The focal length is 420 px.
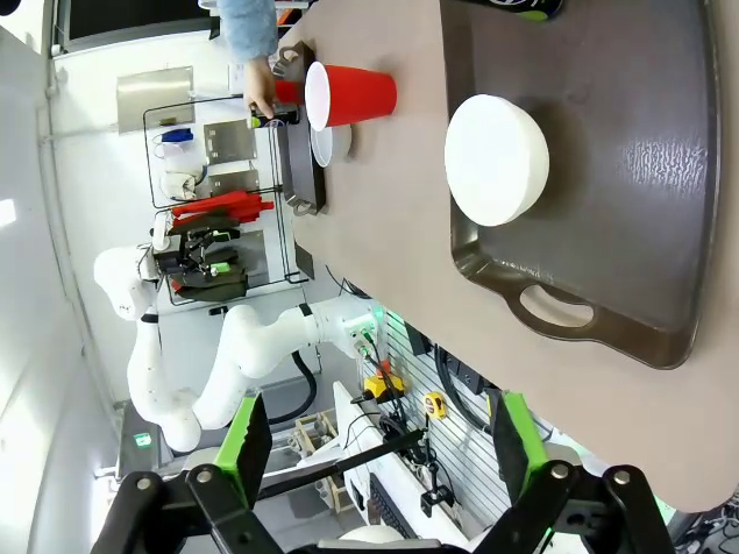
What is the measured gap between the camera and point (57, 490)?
226.4cm

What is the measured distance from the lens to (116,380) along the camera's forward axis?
3994 millimetres

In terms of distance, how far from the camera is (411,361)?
3.299 feet

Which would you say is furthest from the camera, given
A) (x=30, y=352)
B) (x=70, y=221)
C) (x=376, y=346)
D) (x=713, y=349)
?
(x=70, y=221)

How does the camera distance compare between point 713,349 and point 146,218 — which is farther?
point 146,218

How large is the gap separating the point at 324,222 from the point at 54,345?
10.876 ft

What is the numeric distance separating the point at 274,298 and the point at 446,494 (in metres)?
4.045

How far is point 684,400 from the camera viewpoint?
0.247 meters

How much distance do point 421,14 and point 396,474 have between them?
109.9cm

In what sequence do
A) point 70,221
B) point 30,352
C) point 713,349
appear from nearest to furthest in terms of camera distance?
point 713,349
point 30,352
point 70,221

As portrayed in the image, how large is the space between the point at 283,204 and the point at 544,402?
13.798ft

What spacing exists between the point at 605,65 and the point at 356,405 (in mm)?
1200

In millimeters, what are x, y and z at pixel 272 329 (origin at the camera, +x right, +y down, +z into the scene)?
(-249, 135, 1061)

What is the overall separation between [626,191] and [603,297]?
9.1cm

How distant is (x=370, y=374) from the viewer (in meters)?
1.162

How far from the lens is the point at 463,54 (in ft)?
1.278

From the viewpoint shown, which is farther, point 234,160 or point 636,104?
point 234,160

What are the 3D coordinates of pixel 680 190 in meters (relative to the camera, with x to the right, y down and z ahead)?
(0.211, -0.060, 0.229)

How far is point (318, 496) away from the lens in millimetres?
2990

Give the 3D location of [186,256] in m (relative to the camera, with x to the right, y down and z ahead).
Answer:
(-0.409, -0.047, 0.886)

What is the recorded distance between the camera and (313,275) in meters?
4.774

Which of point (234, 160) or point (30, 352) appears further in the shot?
point (234, 160)

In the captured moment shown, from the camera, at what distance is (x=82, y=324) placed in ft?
11.670
